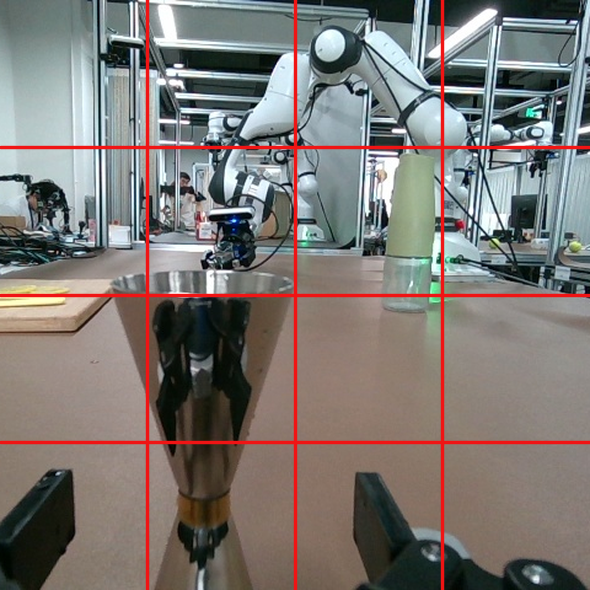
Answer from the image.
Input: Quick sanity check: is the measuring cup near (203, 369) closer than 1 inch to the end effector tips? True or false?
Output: false
